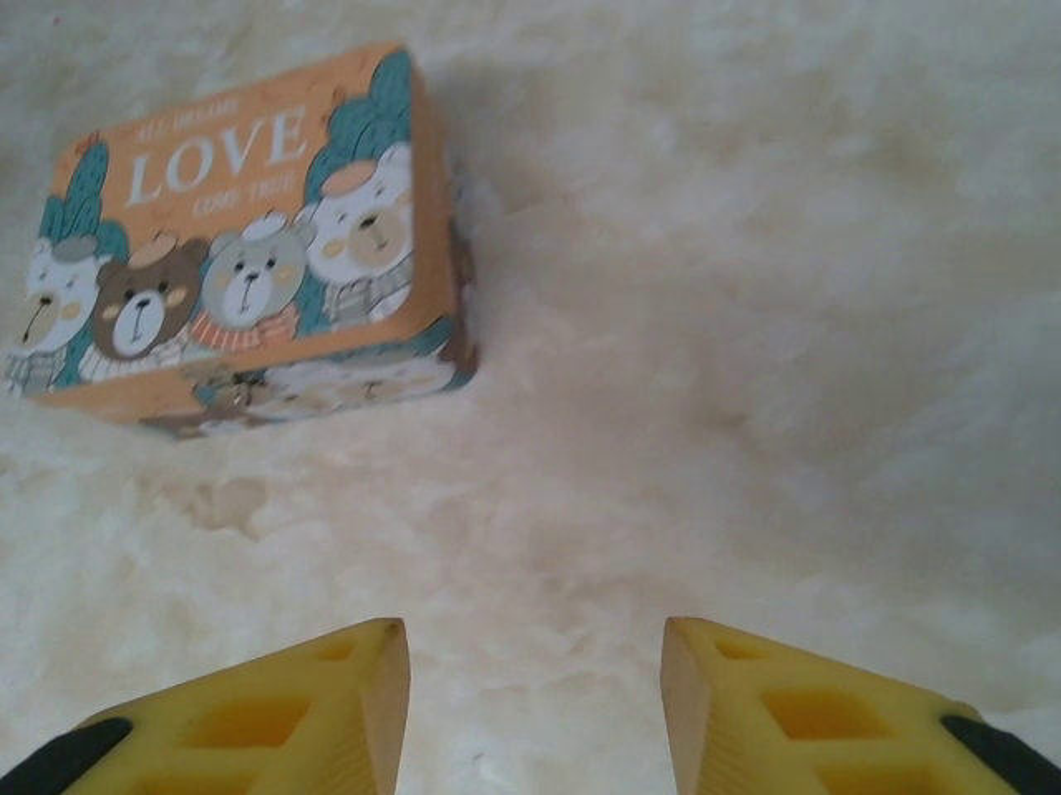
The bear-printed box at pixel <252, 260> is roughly 18 cm across.
